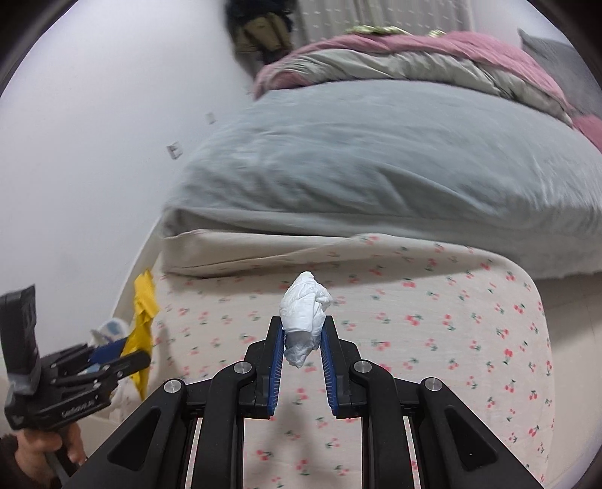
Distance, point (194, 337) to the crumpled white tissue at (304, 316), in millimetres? 230 mm
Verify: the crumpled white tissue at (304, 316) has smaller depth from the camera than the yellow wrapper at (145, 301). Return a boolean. True
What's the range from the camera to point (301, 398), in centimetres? 20.7 cm
